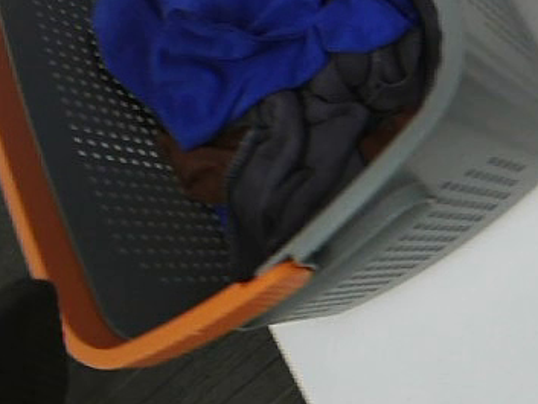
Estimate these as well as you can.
If the grey basket at pixel (486, 105) were slid straight up to the top edge of the photo, would it still be in the right half?
yes
Where should a highlight box go to cover the grey basket at pixel (486, 105), left or right?
right
